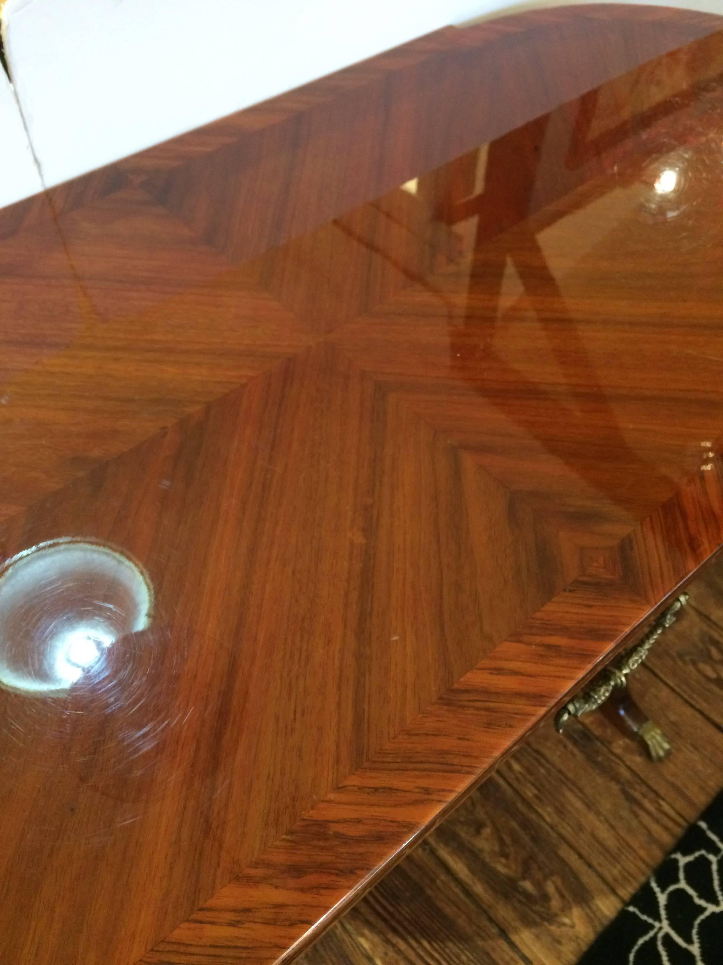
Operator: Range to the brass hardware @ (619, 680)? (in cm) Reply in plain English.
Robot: The z-distance from the camera to the brass hardware @ (619, 680) is 99.4 cm.
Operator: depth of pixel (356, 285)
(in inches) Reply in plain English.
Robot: The camera is separated from pixel (356, 285) by 35.4 in.
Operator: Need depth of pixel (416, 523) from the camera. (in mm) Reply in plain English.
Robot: The camera sees pixel (416, 523) at a depth of 773 mm.
